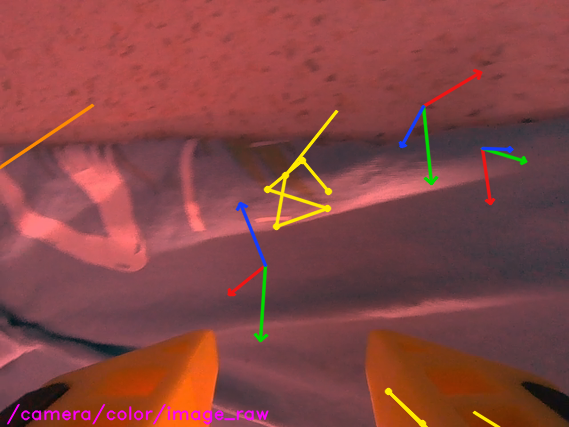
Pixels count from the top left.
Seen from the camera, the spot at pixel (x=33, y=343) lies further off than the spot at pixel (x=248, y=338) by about 2 inches.
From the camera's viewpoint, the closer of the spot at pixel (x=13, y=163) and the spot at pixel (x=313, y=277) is the spot at pixel (x=313, y=277).
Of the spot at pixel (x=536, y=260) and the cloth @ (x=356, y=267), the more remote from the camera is the cloth @ (x=356, y=267).
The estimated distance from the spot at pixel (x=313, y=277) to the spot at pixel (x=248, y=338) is 2 inches.
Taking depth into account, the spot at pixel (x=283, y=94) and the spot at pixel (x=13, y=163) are 5 inches apart.
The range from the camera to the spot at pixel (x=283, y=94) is 5 inches.
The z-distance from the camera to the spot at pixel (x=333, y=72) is 4 inches.
